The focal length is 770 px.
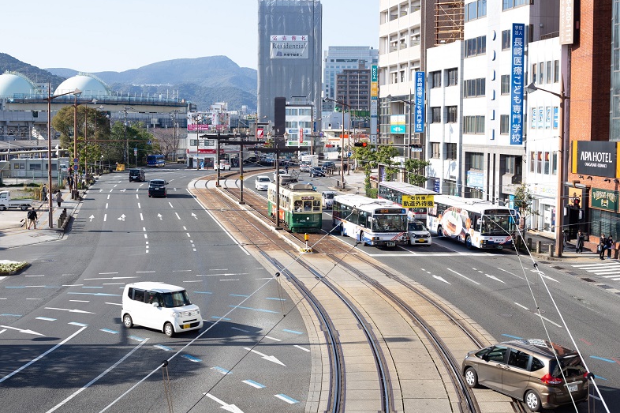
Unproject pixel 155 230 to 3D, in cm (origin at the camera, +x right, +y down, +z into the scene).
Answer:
(-1245, 197, 6220)

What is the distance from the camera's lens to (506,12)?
6930 cm

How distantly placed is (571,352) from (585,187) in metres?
35.3

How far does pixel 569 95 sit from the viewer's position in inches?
2185

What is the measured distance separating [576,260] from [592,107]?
11580mm

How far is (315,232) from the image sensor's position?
59747 millimetres

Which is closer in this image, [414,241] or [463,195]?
[414,241]

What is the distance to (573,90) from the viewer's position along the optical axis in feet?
180

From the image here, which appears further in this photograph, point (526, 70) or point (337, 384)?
point (526, 70)

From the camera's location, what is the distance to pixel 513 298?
35.2 m

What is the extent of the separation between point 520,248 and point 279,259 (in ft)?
55.0

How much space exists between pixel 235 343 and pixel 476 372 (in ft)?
29.4

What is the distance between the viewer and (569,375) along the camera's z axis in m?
19.7

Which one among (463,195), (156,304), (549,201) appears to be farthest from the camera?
(463,195)

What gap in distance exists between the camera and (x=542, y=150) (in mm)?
60934

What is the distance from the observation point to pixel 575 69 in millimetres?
54383

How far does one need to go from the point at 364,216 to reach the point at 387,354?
92.7ft

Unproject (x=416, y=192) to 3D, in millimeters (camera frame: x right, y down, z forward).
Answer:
(8177, -1086, 59261)

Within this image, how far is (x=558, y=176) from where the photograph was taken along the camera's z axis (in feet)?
160

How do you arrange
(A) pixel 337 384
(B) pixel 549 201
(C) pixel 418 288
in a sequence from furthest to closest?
1. (B) pixel 549 201
2. (C) pixel 418 288
3. (A) pixel 337 384

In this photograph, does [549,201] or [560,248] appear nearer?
[560,248]

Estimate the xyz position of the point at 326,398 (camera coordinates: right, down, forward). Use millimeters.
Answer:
(453, 5125, 20693)

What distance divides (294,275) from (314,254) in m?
8.04
